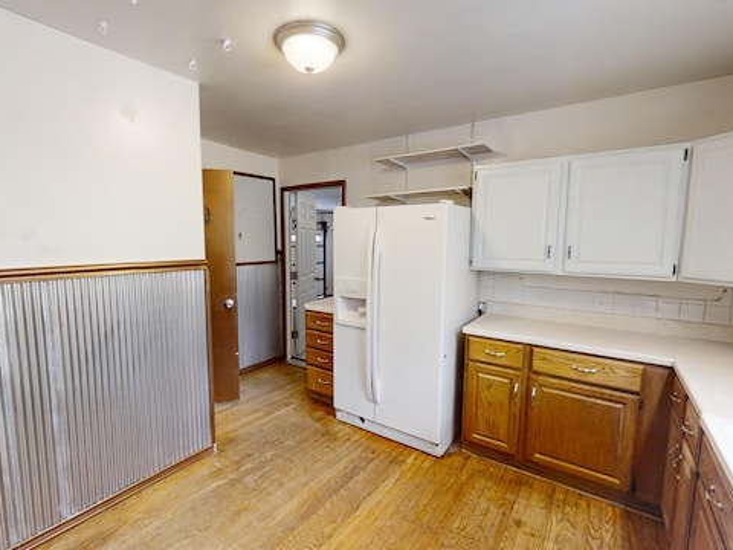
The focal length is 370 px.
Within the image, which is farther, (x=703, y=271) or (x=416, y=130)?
(x=416, y=130)

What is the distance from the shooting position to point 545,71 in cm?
212

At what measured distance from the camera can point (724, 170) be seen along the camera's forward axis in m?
1.95

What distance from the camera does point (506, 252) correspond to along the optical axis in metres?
2.61

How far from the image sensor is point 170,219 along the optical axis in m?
2.11

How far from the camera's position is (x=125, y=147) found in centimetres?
187

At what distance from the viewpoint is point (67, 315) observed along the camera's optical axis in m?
1.67

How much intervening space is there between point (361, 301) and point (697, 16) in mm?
2321

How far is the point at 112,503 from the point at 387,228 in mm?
2281

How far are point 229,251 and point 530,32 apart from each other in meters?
2.46

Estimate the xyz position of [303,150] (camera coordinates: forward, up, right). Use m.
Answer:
(3.78, 1.29, -0.68)

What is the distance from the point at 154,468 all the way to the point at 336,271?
5.74 ft

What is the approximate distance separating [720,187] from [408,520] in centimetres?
229

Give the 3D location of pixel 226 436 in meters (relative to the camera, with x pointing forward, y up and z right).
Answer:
(2.64, -1.19, -1.05)

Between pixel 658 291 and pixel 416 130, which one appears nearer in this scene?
pixel 658 291

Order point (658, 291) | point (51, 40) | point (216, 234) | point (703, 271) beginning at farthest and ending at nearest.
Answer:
point (216, 234)
point (658, 291)
point (703, 271)
point (51, 40)

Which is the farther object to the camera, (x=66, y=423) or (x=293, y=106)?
(x=293, y=106)

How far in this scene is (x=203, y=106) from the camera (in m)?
2.51

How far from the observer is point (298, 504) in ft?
6.59

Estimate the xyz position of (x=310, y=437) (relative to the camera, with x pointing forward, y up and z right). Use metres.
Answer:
(2.69, -1.20, -0.43)

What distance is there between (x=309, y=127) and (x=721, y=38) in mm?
2412

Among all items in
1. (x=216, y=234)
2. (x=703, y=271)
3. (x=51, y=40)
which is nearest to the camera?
(x=51, y=40)

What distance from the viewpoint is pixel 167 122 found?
2.05 meters
